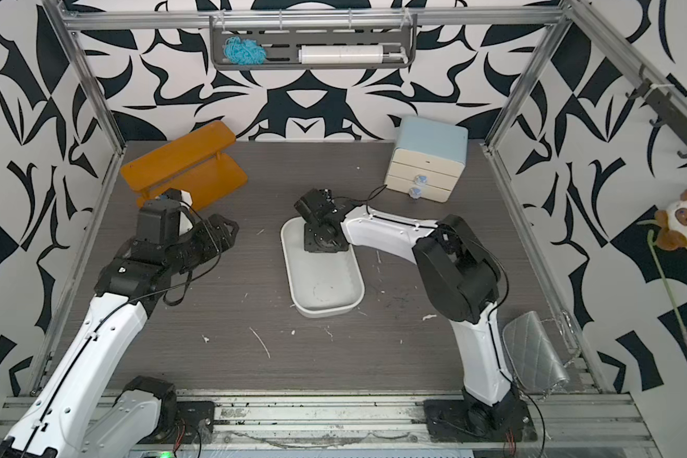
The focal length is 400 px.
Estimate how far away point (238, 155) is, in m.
1.21
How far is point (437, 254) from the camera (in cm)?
54.8
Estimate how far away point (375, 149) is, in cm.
125.2
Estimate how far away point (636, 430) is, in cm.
74.6
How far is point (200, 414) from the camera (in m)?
0.75
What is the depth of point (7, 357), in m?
0.78
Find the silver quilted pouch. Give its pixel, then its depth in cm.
(535, 365), 76.3 cm
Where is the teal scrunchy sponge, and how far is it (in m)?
(239, 50), 0.923 m
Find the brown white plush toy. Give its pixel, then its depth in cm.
(685, 221), 61.3 cm
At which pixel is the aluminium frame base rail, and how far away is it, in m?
(598, 424), 0.764 m
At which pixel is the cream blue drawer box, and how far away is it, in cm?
(429, 160), 98.7 cm
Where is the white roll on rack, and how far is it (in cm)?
(307, 54), 91.3 cm
